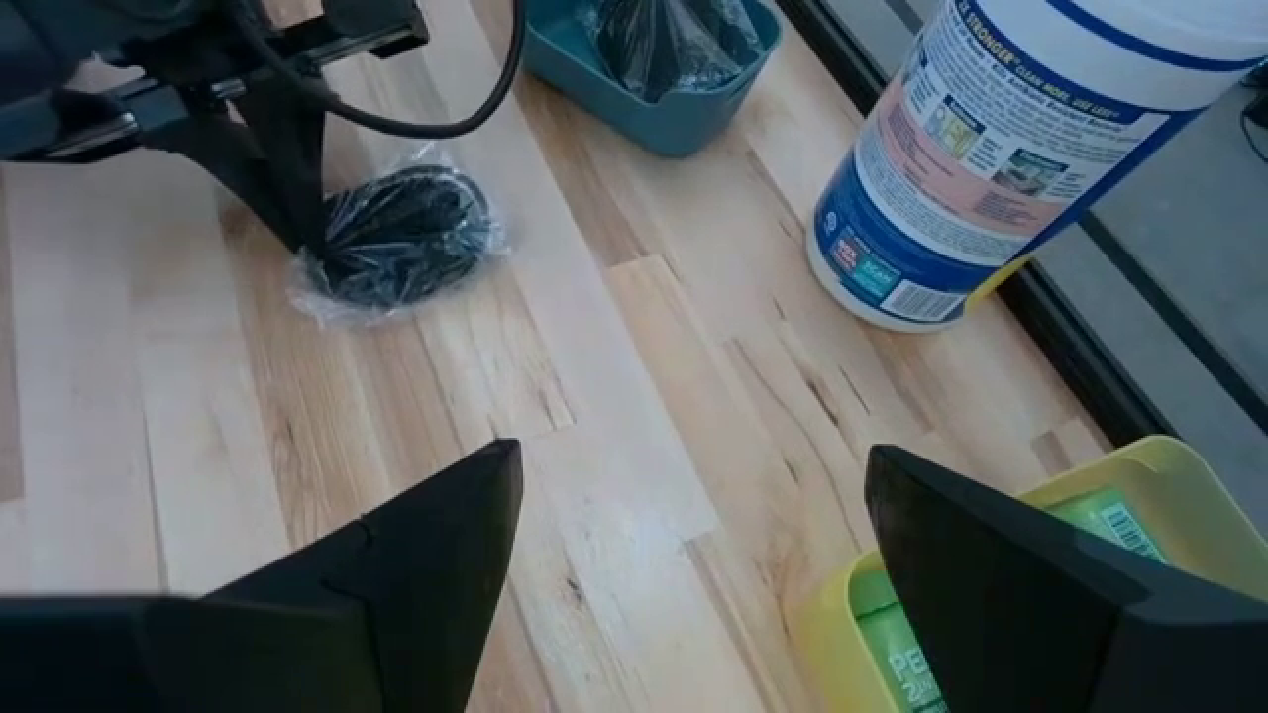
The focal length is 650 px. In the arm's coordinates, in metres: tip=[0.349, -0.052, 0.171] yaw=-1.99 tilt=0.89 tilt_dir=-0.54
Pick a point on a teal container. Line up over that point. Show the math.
Teal container: pixel (676, 125)
Where the gripper would land: (591, 622)
Gap right in the image ≈ 0.035 m
Gap up in the image ≈ 0.262 m
Image right, in the arm's axes = (cos(yaw), sin(yaw)) = (cos(-1.99), sin(-1.99)) = (-0.407, -0.913)
Image up, in the arm's axes = (-sin(yaw), cos(yaw)) = (0.913, -0.407)
Move = gap right · image right + gap up · image up = 0.035 · (-0.407, -0.913) + 0.262 · (0.913, -0.407) = (0.225, -0.139) m
Goal = tip + move = (0.349, -0.052) + (0.225, -0.139) = (0.574, -0.191) m
Distance to move = √(0.225² + (-0.139)²) = 0.264 m
Lined up before moving (within 0.02 m)? 0.264 ≥ 0.02, so no
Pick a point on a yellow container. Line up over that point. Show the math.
Yellow container: pixel (1195, 521)
Where the gripper would land: (591, 622)
Gap right in the image ≈ 0.253 m
Gap up in the image ≈ 0.039 m
Image right, in the arm's axes = (cos(yaw), sin(yaw)) = (cos(-1.99), sin(-1.99)) = (-0.407, -0.913)
Image up, in the arm's axes = (-sin(yaw), cos(yaw)) = (0.913, -0.407)
Move = gap right · image right + gap up · image up = 0.253 · (-0.407, -0.913) + 0.039 · (0.913, -0.407) = (-0.067, -0.247) m
Goal = tip + move = (0.349, -0.052) + (-0.067, -0.247) = (0.282, -0.299) m
Distance to move = √((-0.067)² + (-0.247)²) = 0.256 m
Lined up before moving (within 0.02 m)? 0.256 ≥ 0.02, so no
